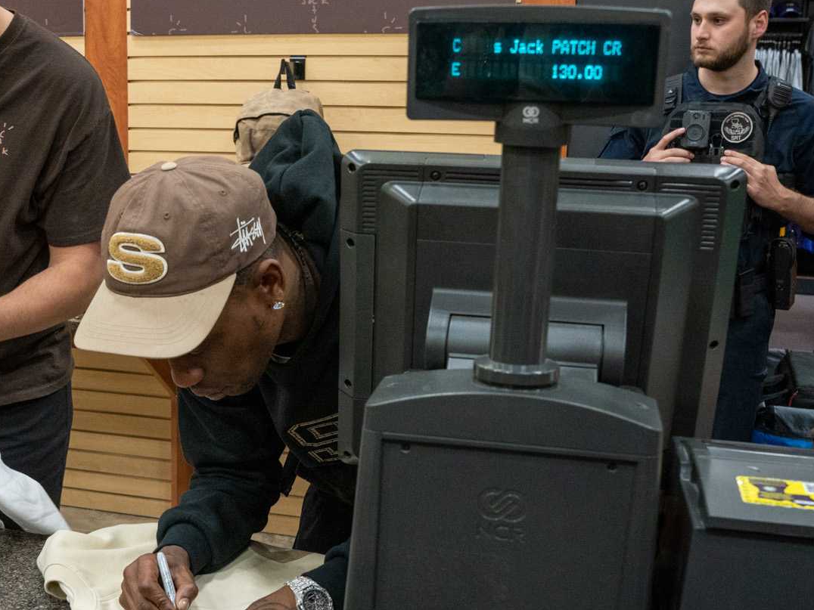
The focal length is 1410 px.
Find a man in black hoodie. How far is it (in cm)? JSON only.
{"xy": [240, 390], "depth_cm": 167.9}
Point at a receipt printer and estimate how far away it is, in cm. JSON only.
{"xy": [800, 555], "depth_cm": 105.4}
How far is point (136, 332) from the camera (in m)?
1.536
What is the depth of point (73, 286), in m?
2.187
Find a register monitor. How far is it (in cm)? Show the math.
Pixel: (600, 274)
Opposite edges: (343, 267), (733, 284)
Size in the image = √((733 − 343)² + (284 − 267)²) = 390 px
Actual size ≈ 34.8 cm
Depth = focal length × actual size / size in the image = 1410 × 34.8 / 390 = 125.8 cm
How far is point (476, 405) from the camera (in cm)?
107.7
